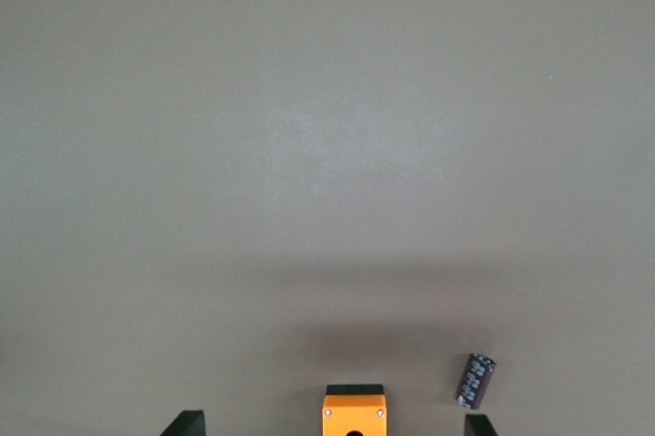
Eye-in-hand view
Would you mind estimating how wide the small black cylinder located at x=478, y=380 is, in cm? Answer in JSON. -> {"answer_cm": 3.4}
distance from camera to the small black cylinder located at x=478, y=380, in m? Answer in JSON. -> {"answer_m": 0.531}
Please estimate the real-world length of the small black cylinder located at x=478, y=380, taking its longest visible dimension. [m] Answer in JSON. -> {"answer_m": 0.070}
